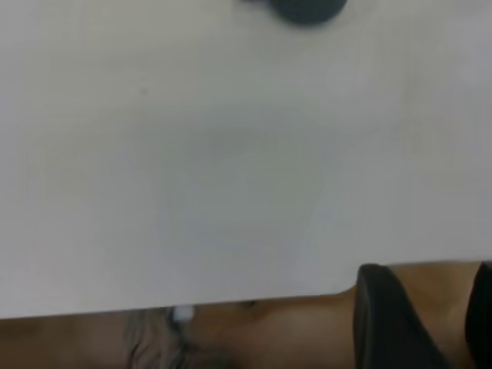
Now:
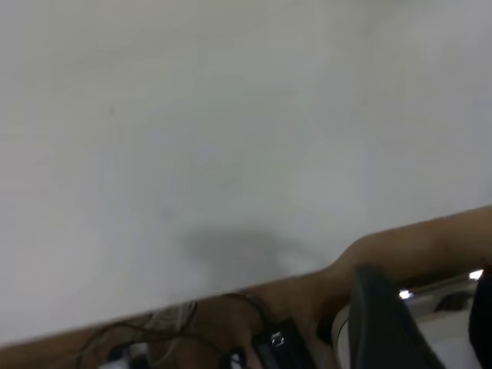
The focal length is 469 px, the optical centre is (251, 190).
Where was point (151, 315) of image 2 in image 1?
[137, 311]
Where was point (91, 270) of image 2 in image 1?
[83, 247]
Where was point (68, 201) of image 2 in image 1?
[78, 171]
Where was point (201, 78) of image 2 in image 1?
[241, 75]
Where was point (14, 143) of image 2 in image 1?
[38, 106]
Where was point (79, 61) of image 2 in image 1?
[124, 41]
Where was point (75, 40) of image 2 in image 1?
[125, 22]
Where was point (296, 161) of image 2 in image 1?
[325, 171]
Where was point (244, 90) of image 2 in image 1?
[282, 94]
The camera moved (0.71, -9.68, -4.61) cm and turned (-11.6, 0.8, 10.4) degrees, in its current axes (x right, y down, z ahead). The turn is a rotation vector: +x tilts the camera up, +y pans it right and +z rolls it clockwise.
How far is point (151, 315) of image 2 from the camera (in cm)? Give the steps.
Match in image 1: (137, 311)
Lens distortion: small
Without the rotation = (137, 311) rotated by (11.6, -0.8, -10.4) degrees = (149, 233)
Shift in y = 233 - 315 = -82 px
Pixels from centre = 233 - 190 = 43 px
Depth = (focal length * move down - pixels from centre * move ahead) / shift = (469 * (-9.68) - 43 * (-4.61)) / (-82) = (-4539.92 - (-198.23)) / (-82) = -4341.69 / (-82) = 52.9 cm
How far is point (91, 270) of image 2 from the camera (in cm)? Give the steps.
Match in image 1: (83, 247)
Lens distortion: small
Without the rotation = (83, 247) rotated by (11.6, -0.8, -10.4) degrees = (82, 182)
Shift in y = 182 - 270 = -88 px
Pixels from centre = 182 - 190 = -8 px
Depth = (focal length * move down - pixels from centre * move ahead) / shift = (469 * (-9.68) - (-8) * (-4.61)) / (-88) = (-4539.92 - 36.88) / (-88) = -4576.8 / (-88) = 52.0 cm
